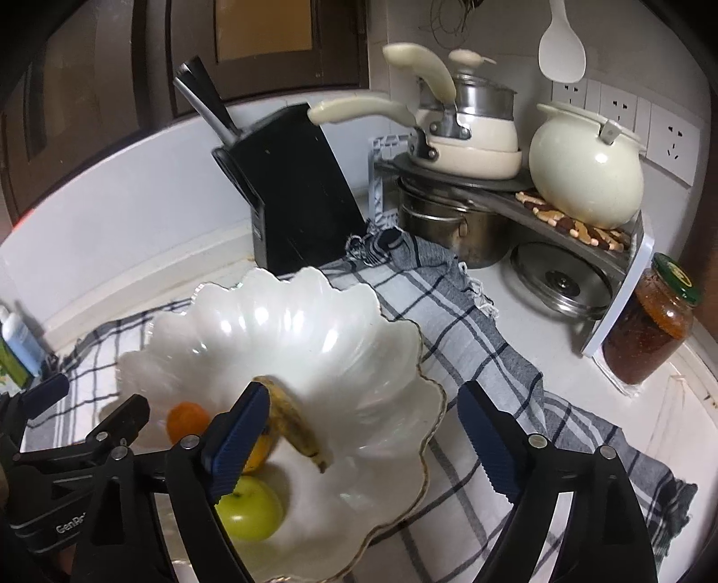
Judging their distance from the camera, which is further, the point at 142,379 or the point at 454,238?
the point at 454,238

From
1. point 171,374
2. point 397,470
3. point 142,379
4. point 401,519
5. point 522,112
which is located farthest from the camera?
point 522,112

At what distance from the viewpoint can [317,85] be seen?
1.232 feet

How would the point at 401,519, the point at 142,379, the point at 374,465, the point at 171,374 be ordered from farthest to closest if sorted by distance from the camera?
the point at 171,374
the point at 142,379
the point at 374,465
the point at 401,519

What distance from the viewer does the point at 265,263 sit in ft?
1.158

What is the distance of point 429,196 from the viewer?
340mm

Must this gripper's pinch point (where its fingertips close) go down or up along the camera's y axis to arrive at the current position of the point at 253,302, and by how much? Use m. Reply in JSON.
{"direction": "up", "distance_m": 0.043}

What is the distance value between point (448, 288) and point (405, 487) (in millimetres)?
253

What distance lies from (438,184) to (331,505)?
14.12 inches

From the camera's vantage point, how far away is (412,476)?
138mm

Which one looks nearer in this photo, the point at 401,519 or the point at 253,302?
the point at 401,519

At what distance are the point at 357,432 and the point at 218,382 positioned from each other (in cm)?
15.2

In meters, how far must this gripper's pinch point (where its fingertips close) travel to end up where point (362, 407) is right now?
0.105

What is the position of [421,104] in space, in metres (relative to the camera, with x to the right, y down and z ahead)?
(0.084, -0.291, 0.310)

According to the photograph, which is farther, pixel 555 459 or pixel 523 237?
pixel 523 237

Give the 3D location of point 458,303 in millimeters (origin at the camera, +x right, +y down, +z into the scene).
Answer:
(115, -6, 318)

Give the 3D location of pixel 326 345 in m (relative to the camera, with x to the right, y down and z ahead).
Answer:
(-0.035, 0.036, 0.266)

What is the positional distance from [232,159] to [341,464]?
0.316m

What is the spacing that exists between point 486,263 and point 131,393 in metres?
0.474

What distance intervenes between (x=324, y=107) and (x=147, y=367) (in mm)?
313

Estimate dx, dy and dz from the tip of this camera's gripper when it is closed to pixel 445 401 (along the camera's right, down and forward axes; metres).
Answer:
(0.051, 0.021, 0.032)

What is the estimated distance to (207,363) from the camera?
259 millimetres

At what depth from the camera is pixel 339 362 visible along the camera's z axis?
0.840 ft

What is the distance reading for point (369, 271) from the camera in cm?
38.3

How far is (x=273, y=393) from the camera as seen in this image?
0.697ft

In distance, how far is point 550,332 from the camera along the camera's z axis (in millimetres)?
292

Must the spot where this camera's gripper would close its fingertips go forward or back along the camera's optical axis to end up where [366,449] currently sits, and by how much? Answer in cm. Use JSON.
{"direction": "forward", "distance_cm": 6.6}
